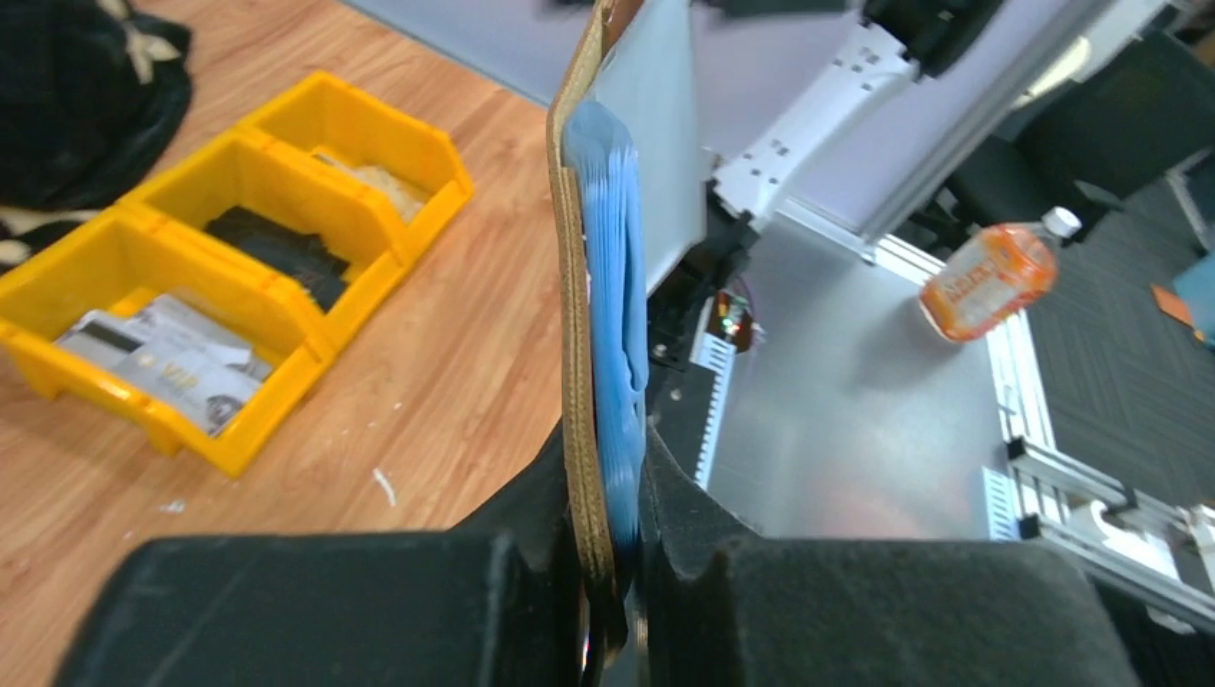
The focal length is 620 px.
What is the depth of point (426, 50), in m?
0.802
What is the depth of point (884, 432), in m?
0.708
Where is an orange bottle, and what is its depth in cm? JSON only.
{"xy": [997, 275], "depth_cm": 75.7}
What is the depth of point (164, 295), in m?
0.488
